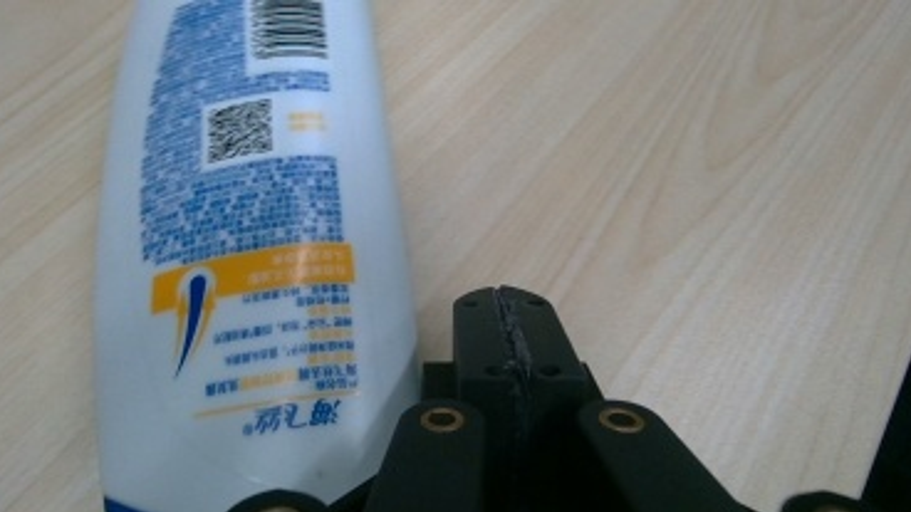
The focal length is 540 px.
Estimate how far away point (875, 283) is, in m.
0.147
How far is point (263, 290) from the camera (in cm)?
9.3
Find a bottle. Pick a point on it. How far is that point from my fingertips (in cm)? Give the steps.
Where the fingertips would meet: at (496, 332), depth ≈ 11.4 cm
Bottle: at (256, 320), depth ≈ 9.2 cm
Ahead = object depth - fingertip depth = 9.2 - 11.4 = -2.2 cm
Right of the fingertips ≈ -4.3 cm
Down from the fingertips ≈ -0.3 cm
Straight-line distance = √(ahead² + right² + down²) = √((-2.2)² + (-4.3)² + (-0.3)²) = 4.8 cm
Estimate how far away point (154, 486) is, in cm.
9.0
